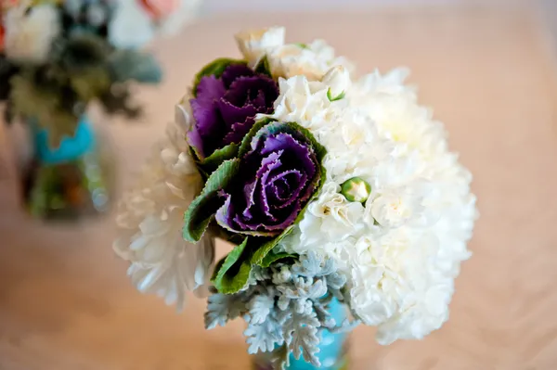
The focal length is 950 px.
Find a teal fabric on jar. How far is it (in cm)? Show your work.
Position in the image: (66, 144)
Edge pixels: (34, 149), (94, 137)
Apparent span = sqrt((94 - 34)**2 + (149 - 137)**2) = 61 px
Physical span ~ 5.7 cm
Depth = focal length * physical span / apparent span = 950 * 5.7 / 61 = 88.8 cm
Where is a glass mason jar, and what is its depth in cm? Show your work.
Position in the image: (68, 174)
Edge pixels: (51, 219), (88, 119)
Apparent span = sqrt((88 - 51)**2 + (219 - 119)**2) = 107 px
Physical span ~ 10.1 cm
Depth = focal length * physical span / apparent span = 950 * 10.1 / 107 = 89.7 cm
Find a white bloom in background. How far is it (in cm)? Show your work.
Position in the image: (164, 225)
Edge pixels: (168, 303), (177, 110)
Apparent span = sqrt((177 - 168)**2 + (303 - 110)**2) = 193 px
Physical span ~ 12.6 cm
Depth = focal length * physical span / apparent span = 950 * 12.6 / 193 = 62.0 cm
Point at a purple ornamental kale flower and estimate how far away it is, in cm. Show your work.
Position in the image: (271, 183)
Edge pixels: (239, 232), (302, 134)
Apparent span = sqrt((302 - 239)**2 + (232 - 134)**2) = 117 px
Physical span ~ 7.0 cm
Depth = focal length * physical span / apparent span = 950 * 7.0 / 117 = 56.8 cm
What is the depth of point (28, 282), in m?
0.827
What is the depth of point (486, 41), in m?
1.182
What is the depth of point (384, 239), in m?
0.599
